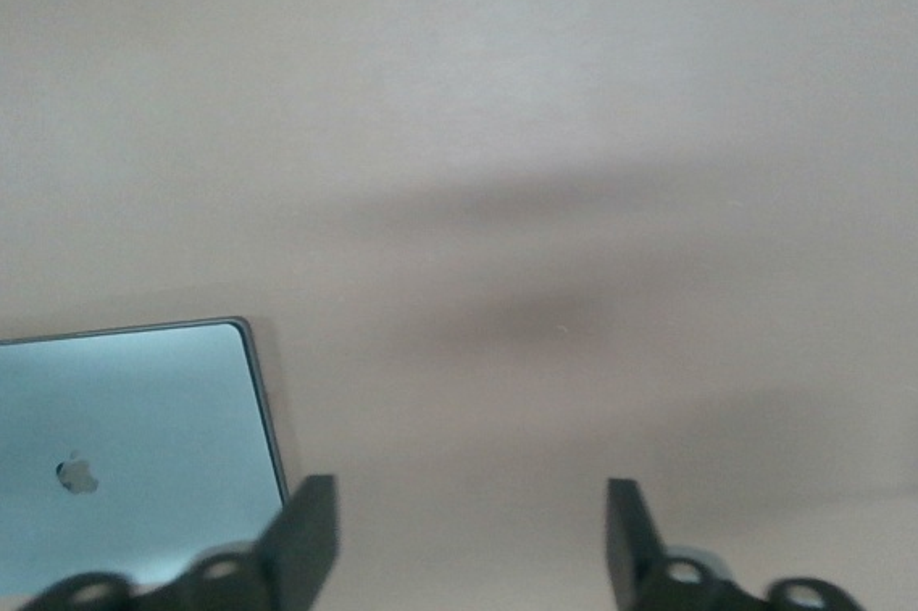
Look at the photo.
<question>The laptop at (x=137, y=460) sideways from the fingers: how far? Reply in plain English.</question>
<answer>To line the gripper up with the laptop at (x=137, y=460), it needs to move 27.6 cm left.</answer>
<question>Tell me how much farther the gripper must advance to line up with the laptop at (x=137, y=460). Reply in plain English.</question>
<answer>The approach-axis offset between the TCP and the laptop at (x=137, y=460) is 30.0 cm.</answer>
